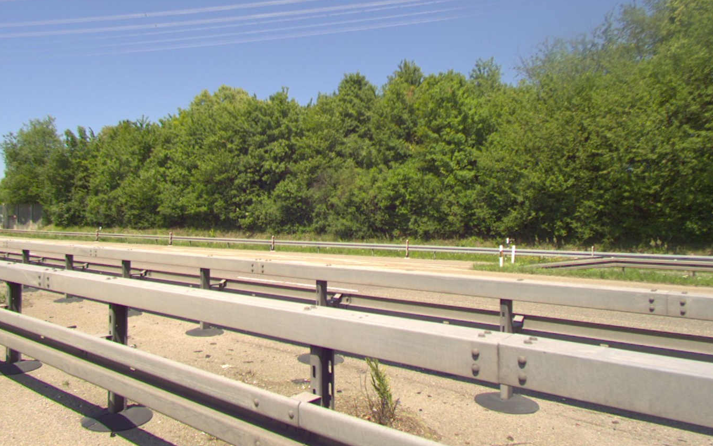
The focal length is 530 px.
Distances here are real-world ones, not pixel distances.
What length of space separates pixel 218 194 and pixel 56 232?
973 inches

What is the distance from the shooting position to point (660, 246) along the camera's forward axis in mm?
30309

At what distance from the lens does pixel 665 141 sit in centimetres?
3072

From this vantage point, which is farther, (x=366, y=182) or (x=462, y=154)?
(x=366, y=182)

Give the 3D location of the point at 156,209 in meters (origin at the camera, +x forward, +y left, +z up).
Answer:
(50.07, 19.70, 1.25)

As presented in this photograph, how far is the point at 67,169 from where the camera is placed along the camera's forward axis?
181 feet

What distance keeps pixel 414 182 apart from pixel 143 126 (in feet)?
110

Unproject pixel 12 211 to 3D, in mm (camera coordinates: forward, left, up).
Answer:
(62323, 43198, 1376)

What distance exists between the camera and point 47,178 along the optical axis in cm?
5446

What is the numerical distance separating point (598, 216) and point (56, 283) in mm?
28430

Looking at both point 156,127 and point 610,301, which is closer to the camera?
point 610,301

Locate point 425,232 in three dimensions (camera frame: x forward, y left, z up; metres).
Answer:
(36.64, -4.58, -0.63)

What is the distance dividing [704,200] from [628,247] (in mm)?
4234

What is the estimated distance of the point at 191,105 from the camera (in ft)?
212

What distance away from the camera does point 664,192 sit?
29122 mm

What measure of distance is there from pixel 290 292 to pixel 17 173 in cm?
6514

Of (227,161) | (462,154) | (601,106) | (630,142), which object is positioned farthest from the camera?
(227,161)

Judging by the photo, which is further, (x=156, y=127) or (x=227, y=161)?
(x=156, y=127)

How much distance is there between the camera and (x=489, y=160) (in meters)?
33.1

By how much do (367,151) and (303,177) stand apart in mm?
5366

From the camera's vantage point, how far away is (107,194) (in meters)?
52.7

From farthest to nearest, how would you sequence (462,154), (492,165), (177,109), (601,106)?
(177,109), (462,154), (492,165), (601,106)

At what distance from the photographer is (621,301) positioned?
12.3 m
